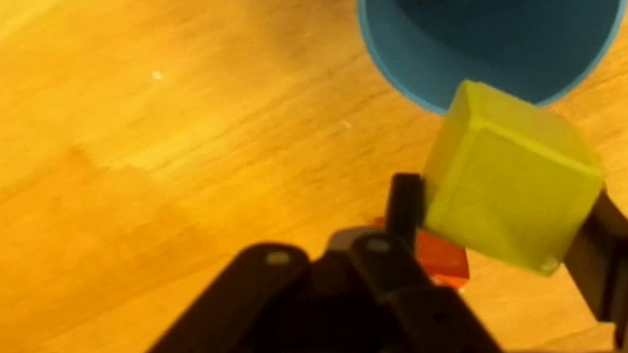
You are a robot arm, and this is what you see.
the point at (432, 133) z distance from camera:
12.4 in
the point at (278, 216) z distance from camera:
14.0 in
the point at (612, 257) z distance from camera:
5.2 in
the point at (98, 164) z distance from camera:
13.7 in
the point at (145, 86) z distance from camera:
12.5 in
